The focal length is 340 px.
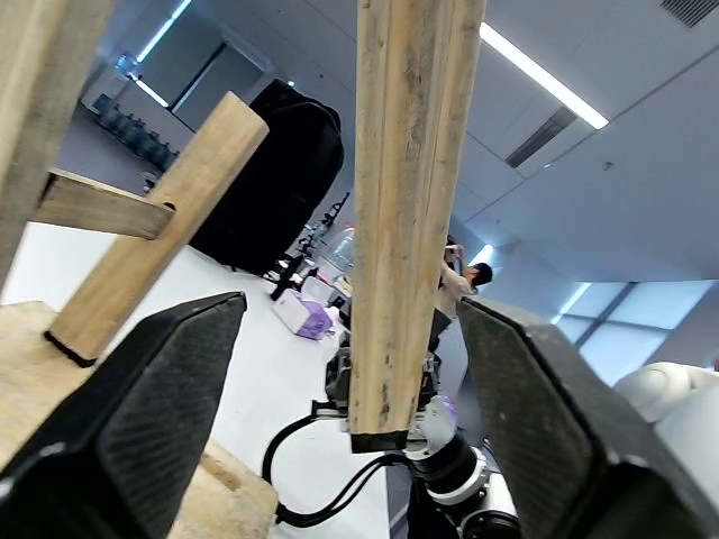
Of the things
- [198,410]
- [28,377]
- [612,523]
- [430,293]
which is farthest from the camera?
[28,377]

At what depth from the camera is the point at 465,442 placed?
33.4 cm

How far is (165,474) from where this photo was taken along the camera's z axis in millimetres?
64

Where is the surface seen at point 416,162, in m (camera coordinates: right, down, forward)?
(0.020, -0.044, 0.119)

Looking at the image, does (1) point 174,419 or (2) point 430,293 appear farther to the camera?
(2) point 430,293

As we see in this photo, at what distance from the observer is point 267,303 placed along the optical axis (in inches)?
31.69

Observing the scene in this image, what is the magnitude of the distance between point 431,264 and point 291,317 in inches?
24.63

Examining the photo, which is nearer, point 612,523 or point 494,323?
point 612,523

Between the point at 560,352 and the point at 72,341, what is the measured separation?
0.926 ft

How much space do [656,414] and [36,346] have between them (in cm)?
47.0

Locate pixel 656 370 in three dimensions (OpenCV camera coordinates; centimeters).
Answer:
(27.6, 7.7, 31.5)

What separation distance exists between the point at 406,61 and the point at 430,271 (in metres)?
0.076

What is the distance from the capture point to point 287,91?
29.37 inches

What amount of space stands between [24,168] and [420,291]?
0.153m

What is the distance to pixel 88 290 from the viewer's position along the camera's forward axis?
9.05 inches

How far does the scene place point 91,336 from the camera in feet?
0.753

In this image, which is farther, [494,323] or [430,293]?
[430,293]

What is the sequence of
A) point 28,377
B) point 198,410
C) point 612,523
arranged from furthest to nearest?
point 28,377
point 198,410
point 612,523

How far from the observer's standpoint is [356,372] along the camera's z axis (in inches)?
6.40

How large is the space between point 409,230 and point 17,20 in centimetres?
14.2

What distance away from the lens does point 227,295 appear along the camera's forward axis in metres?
0.096

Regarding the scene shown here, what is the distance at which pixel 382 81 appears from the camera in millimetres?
110

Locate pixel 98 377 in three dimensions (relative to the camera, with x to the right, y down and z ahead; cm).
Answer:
(-4.3, 1.5, 5.6)
